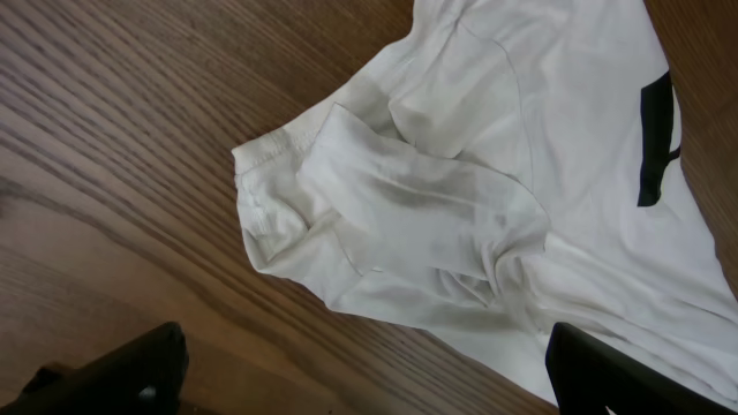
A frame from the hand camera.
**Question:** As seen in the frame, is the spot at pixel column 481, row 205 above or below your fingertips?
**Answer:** Above.

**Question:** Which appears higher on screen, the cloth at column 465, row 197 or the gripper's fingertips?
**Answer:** The cloth at column 465, row 197.

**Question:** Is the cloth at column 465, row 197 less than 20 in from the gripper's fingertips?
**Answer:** Yes.

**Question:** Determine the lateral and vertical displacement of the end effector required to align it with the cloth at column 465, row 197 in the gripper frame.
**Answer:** Right by 2.4 in / down by 1.0 in.

